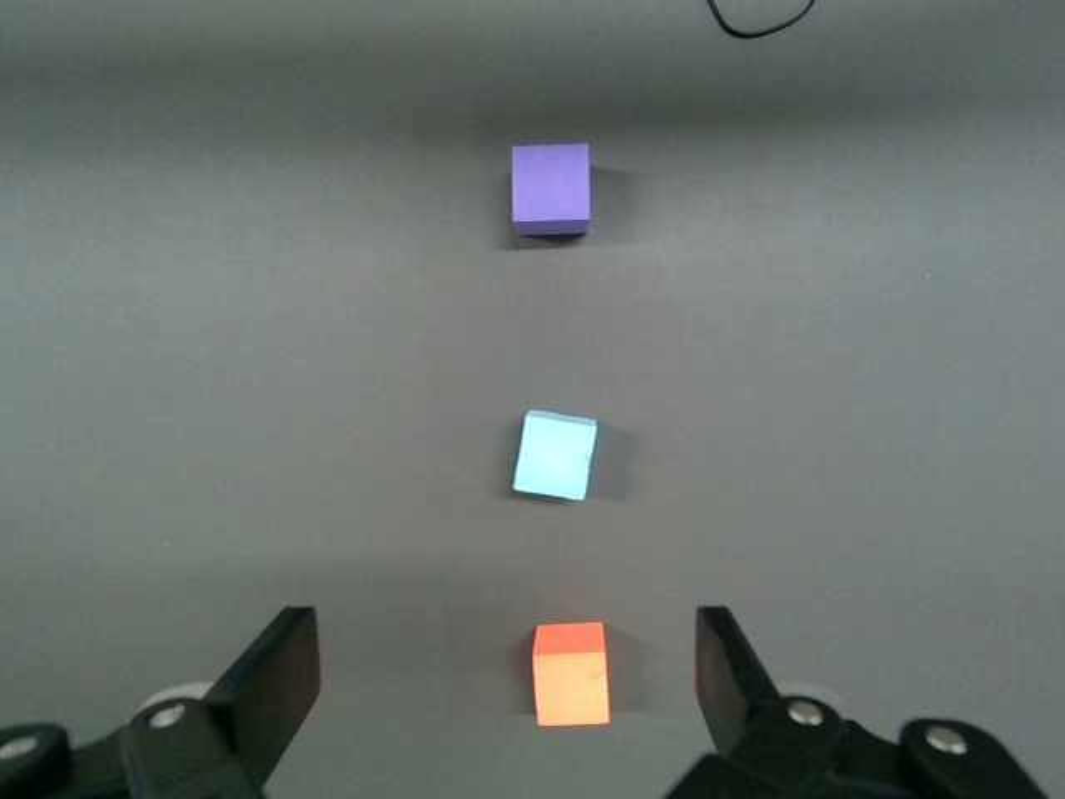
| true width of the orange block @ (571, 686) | 60 mm. |
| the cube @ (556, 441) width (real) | 59 mm. |
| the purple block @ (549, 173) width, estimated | 61 mm. |
